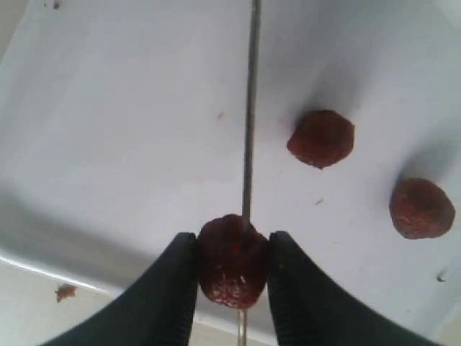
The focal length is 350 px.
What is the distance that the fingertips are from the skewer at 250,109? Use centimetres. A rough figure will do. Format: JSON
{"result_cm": 6}
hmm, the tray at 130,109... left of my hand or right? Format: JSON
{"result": "left"}
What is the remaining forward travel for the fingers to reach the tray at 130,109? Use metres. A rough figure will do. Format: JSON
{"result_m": 0.04}
